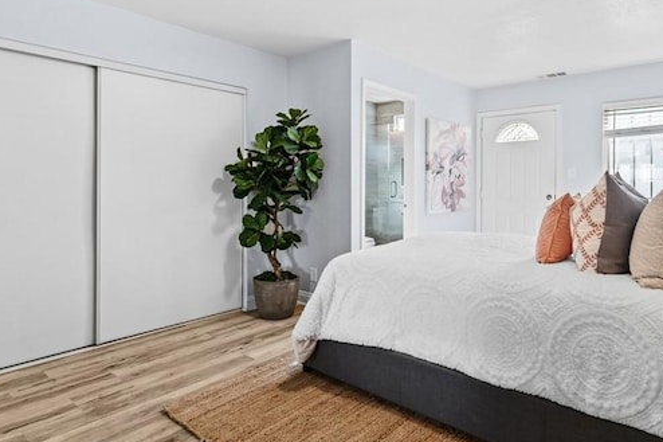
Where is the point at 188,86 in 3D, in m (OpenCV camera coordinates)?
(-1.15, -1.09, 3.51)

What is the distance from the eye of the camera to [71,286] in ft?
9.88

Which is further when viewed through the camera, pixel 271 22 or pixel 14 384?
pixel 271 22

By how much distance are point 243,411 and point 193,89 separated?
2520 millimetres

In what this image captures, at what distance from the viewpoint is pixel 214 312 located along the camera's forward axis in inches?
151

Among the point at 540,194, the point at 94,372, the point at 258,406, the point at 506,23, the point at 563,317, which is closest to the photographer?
the point at 563,317

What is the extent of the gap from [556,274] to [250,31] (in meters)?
2.92

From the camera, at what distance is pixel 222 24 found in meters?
3.35

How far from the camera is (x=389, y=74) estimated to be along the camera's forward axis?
4.12 metres

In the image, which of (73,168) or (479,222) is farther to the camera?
(479,222)

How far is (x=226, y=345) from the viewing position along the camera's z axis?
10.2 feet

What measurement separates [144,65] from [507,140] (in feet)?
13.7

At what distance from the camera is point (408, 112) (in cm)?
451

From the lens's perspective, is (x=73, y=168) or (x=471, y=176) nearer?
(x=73, y=168)

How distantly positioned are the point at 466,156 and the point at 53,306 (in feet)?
14.8

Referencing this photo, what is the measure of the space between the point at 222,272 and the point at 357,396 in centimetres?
195

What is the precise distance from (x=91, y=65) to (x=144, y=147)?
0.63 meters

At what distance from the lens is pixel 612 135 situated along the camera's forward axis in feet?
15.1

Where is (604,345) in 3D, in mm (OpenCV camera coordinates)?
(958, 436, 1504)

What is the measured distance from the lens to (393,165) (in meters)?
5.62

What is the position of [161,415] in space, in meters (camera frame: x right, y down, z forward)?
(-0.82, 0.94, 2.20)

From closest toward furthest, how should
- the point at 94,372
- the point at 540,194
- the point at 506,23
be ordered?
1. the point at 94,372
2. the point at 506,23
3. the point at 540,194

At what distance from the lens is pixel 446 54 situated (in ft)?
13.3
